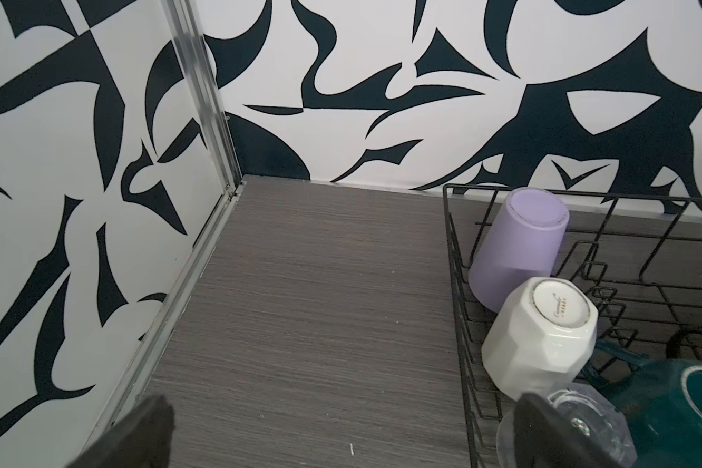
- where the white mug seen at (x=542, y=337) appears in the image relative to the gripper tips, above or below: Above
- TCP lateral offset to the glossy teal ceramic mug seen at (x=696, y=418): 245 millimetres to the right
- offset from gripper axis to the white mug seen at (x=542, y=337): 167 millimetres to the right / 123 millimetres down
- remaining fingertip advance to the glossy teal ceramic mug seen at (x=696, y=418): 92 millimetres
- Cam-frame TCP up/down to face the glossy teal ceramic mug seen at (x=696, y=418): Down
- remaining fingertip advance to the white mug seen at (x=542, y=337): 151 millimetres
